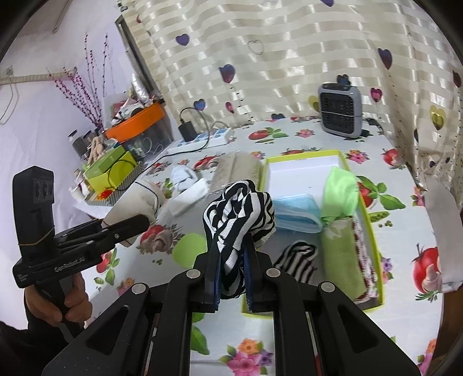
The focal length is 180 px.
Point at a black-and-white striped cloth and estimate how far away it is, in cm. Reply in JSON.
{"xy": [242, 210], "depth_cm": 11.0}
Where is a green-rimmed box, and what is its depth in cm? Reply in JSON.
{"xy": [303, 173], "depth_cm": 32.2}
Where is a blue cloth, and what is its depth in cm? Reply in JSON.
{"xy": [298, 212], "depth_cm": 20.8}
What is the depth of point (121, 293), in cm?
25.1
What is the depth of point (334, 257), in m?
0.160
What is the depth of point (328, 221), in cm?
19.6
